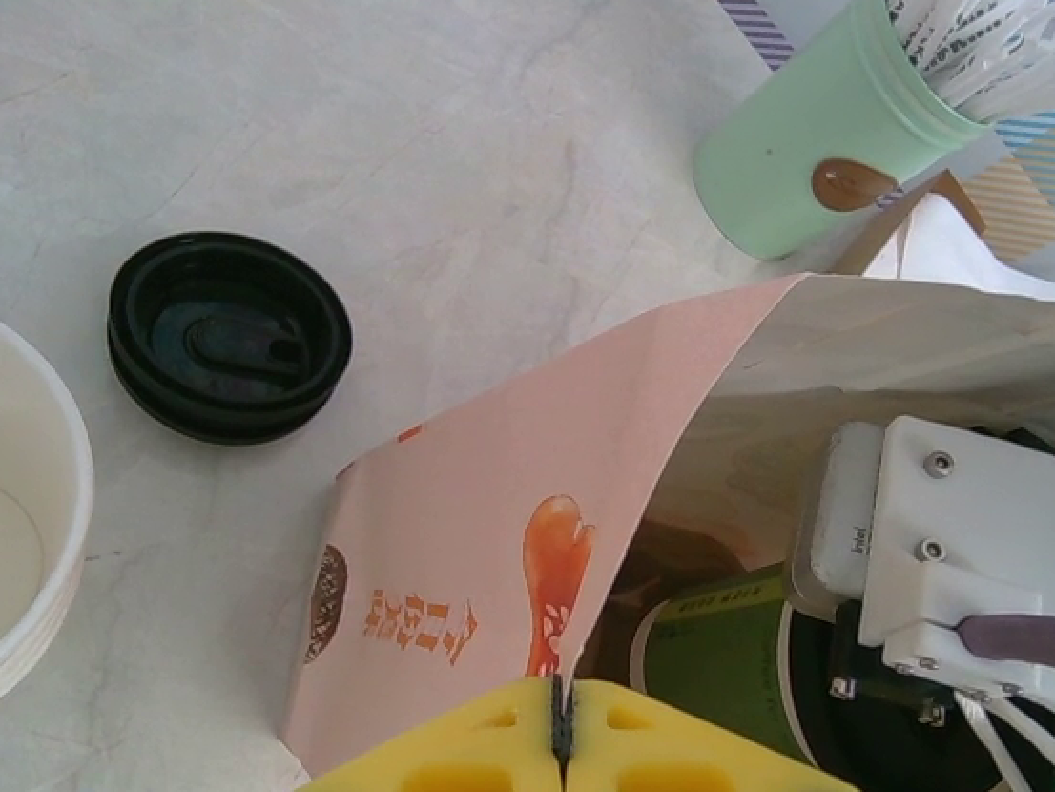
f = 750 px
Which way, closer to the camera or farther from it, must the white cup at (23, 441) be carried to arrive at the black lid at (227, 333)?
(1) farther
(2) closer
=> 1
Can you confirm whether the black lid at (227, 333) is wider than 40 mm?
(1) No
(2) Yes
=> 2
